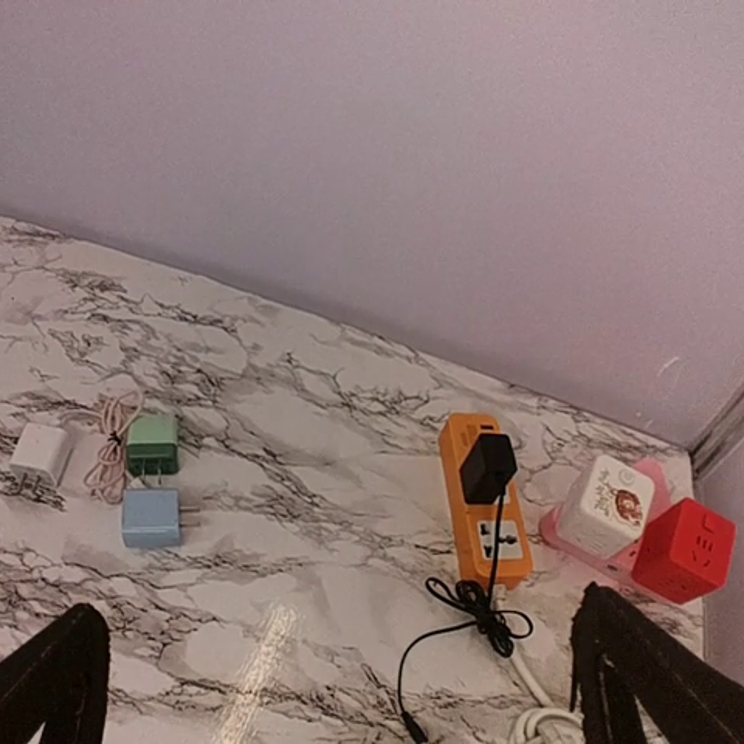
If x were measured rightward from the left edge, which of the black adapter near x=490, y=465 and the image centre would have the higher x, the centre or the object?
the object
From the camera's perspective, if the gripper moves sideways to knock the black adapter near x=490, y=465 aside, is the gripper side farthest from the black adapter near x=490, y=465 its right or left?
left
